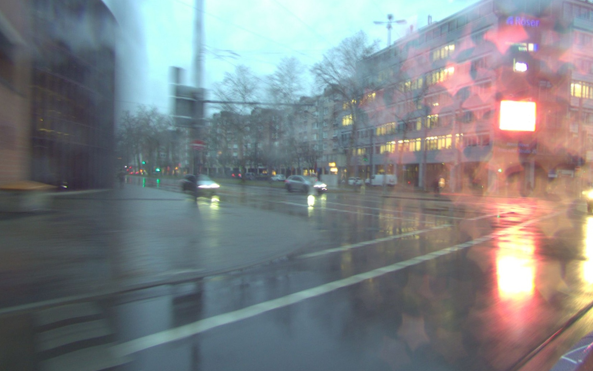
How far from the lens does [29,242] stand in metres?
7.32

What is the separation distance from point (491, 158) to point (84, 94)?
147 ft

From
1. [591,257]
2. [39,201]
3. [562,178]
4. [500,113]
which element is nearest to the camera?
[591,257]

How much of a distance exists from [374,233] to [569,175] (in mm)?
52206

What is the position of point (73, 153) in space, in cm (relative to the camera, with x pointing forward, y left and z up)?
(1933, 1235, 171)

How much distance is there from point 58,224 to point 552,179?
56040 mm

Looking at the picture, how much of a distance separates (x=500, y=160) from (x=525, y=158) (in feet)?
9.06

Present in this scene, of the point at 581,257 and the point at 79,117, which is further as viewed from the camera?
the point at 79,117

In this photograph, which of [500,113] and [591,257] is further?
[500,113]

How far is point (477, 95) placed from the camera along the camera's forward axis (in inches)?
1869

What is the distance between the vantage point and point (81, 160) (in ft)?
65.9

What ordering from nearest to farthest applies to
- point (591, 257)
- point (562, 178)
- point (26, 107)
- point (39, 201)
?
point (591, 257) → point (39, 201) → point (26, 107) → point (562, 178)

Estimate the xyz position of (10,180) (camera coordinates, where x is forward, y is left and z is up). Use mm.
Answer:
(13536, 11133, 191)

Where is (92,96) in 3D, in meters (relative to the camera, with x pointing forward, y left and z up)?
(21.15, 12.36, 5.18)

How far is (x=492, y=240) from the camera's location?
9131 millimetres

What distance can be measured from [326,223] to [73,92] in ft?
53.7

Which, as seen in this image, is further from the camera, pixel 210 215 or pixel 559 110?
pixel 559 110

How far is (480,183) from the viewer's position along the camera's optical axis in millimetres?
49990

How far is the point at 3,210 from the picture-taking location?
11221mm

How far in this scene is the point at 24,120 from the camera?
50.0 ft

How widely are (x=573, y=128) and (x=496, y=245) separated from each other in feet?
161

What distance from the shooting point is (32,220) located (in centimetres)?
983

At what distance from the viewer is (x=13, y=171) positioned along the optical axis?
13863 millimetres
